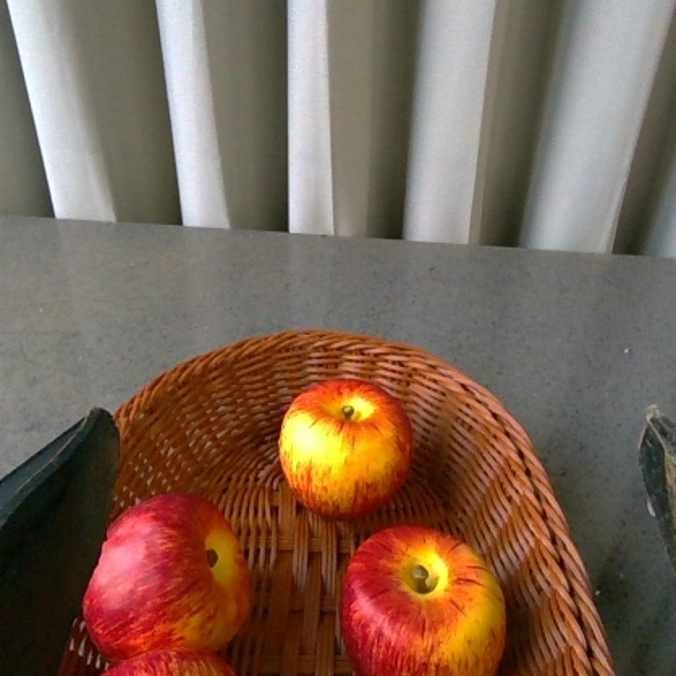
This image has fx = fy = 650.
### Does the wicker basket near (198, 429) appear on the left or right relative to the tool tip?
Left

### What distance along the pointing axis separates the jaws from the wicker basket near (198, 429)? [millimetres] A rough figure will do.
227 mm

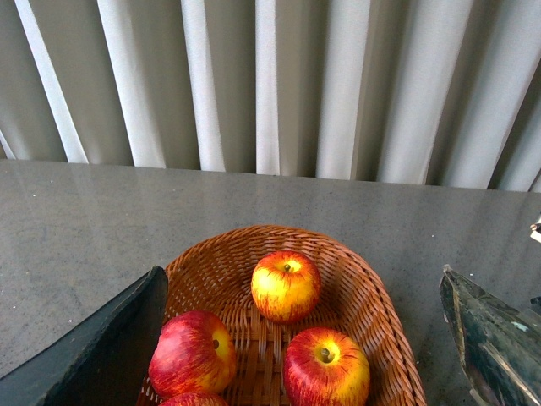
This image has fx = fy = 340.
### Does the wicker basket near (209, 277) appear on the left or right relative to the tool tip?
Left

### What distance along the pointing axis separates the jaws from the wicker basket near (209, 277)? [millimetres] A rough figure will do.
226 mm

